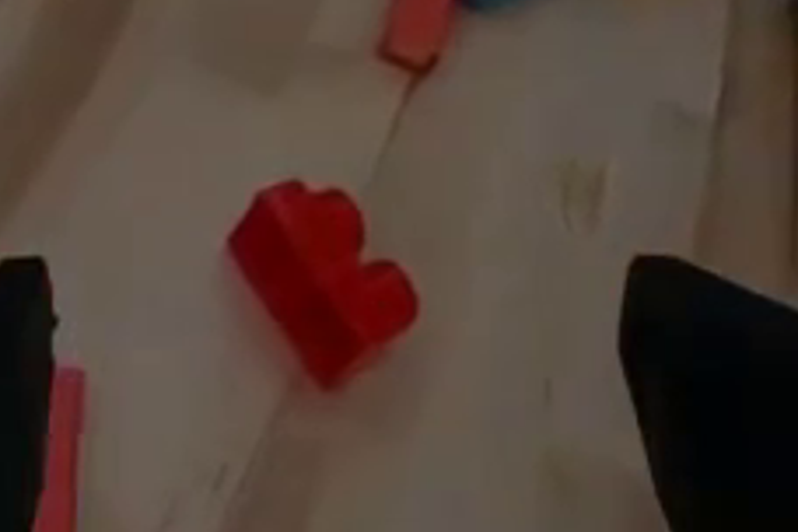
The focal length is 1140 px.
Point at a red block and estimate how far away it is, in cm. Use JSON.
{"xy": [320, 271], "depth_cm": 37.1}
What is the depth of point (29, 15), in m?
0.443
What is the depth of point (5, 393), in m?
0.089
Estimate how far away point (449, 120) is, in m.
0.472
